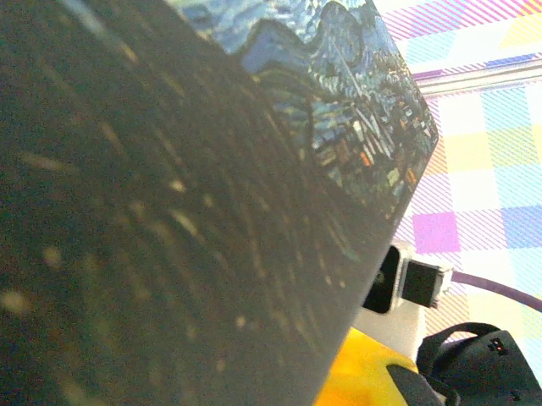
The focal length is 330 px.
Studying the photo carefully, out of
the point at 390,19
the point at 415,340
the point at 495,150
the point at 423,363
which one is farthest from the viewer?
the point at 495,150

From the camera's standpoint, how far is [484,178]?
2.377 feet

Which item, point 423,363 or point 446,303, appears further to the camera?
point 446,303

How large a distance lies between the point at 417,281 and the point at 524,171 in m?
0.71

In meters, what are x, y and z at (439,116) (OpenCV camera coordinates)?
(0.407, -0.206, 0.773)

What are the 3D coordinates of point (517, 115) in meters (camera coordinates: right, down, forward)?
(0.558, -0.197, 0.728)

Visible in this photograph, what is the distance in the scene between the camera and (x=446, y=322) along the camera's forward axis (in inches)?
27.33

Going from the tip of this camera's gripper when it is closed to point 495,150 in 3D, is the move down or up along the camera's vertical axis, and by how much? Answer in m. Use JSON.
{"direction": "up", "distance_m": 0.153}

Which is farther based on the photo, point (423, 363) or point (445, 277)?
point (423, 363)

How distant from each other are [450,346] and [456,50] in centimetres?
64.3

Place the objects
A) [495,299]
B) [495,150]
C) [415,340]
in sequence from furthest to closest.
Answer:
[495,150], [495,299], [415,340]

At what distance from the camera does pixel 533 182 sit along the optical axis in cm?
69.6

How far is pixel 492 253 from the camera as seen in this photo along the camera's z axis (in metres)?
0.69

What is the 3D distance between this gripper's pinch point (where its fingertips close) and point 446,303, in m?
0.74

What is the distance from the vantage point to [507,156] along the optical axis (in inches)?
28.32

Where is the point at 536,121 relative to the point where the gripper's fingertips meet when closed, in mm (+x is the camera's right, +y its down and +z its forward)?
(588, -216, 623)

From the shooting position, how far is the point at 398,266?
0.18m

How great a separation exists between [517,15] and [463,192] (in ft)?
1.12

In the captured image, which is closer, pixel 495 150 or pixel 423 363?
pixel 423 363

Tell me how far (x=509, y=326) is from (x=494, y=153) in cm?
36.6

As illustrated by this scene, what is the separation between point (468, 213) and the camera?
72.0 centimetres

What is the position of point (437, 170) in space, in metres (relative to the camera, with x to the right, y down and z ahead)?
(0.391, -0.077, 0.754)

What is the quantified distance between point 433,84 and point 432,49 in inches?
4.77

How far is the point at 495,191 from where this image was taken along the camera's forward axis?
2.340ft

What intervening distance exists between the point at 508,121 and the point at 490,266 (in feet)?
1.07

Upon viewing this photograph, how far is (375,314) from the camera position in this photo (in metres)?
0.19
